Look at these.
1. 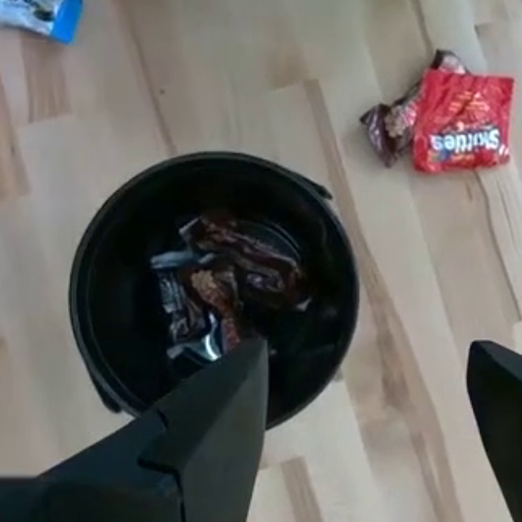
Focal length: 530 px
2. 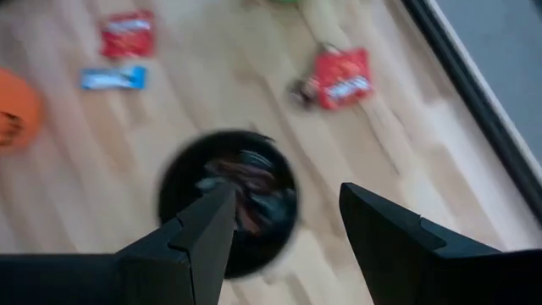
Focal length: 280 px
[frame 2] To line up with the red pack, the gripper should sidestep left.
